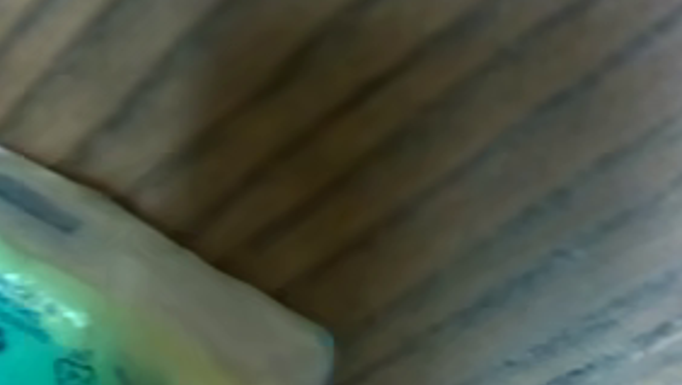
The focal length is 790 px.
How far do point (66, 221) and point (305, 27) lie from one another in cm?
3.6

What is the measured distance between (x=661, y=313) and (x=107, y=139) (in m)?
0.070

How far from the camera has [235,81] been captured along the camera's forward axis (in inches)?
3.76

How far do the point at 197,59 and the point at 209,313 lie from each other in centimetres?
3.1

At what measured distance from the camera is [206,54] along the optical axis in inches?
3.73

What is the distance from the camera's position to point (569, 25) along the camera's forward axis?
0.309ft

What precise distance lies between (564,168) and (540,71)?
11mm

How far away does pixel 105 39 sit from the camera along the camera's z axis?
0.310 feet

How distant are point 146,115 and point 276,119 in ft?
0.053

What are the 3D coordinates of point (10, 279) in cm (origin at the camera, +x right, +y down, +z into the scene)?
(-3.4, 0.9, 7.6)

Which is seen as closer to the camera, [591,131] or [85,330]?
[85,330]

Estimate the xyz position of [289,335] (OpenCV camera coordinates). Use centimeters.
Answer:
(-0.6, 1.7, 9.5)

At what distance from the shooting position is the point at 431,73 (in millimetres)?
95

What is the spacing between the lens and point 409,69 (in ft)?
0.312

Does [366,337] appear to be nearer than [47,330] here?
No

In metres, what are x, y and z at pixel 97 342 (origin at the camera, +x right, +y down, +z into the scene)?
(-0.025, 0.015, 0.076)

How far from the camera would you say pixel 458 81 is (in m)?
0.095

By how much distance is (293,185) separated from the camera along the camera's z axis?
0.323 ft

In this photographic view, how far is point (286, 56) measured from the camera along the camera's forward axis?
9.5 cm
